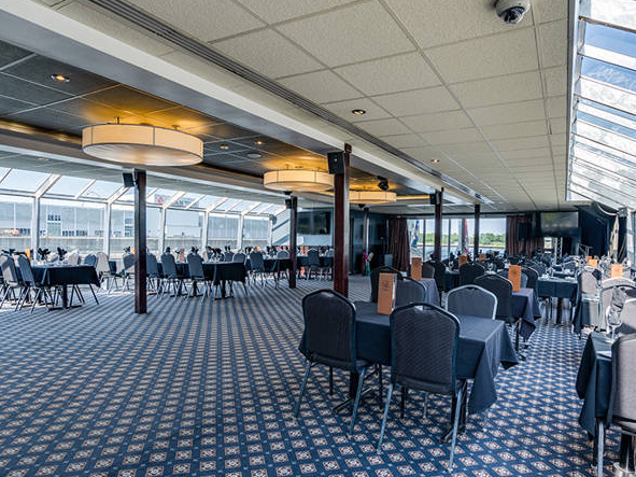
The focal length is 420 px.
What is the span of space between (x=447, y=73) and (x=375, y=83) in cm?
65

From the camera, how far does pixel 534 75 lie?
3.39 m

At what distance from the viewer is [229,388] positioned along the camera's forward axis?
4195mm

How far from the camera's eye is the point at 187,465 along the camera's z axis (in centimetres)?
280

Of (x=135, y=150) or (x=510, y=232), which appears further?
(x=510, y=232)

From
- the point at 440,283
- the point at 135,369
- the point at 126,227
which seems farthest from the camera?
the point at 126,227

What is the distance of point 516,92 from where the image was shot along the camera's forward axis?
12.4ft

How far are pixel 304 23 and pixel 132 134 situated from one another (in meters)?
3.15

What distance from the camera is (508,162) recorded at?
7263mm

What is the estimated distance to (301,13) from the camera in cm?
259

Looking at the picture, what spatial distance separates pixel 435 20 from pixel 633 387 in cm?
248

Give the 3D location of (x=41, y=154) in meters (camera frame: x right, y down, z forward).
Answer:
(-4.62, -1.41, 7.24)

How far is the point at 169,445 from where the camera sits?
306 cm

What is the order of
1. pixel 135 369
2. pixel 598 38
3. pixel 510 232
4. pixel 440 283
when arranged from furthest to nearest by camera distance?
pixel 510 232 → pixel 440 283 → pixel 135 369 → pixel 598 38

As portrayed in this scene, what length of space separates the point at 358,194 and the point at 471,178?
136 inches

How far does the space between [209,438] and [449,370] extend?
1.83 metres

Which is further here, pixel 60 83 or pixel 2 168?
pixel 2 168

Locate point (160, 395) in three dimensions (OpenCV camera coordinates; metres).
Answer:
(-1.47, 1.48, 4.02)

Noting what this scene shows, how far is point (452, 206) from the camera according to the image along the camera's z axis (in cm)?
1784

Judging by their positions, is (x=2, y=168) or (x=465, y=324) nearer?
(x=465, y=324)

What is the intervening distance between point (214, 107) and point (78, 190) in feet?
31.8

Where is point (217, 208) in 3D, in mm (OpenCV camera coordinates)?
(-3868, -1171, 16478)

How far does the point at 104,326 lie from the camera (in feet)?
23.6
